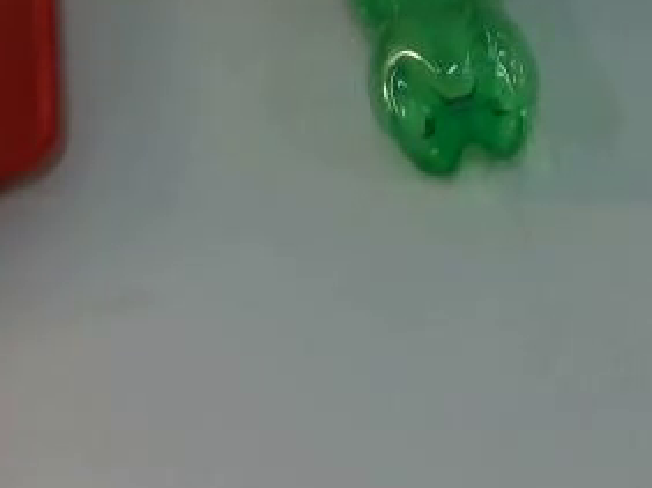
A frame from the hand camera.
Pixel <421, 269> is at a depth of 49.1 cm.
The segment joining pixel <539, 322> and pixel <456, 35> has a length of 10.6 cm.
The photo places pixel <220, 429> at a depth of 45.9 cm.
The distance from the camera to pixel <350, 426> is 45.2 cm.
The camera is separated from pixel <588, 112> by 53.0 cm.
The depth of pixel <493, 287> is 48.1 cm.
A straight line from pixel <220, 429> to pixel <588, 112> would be 18.7 cm long.
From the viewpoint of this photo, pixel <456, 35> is 49.3 cm away.
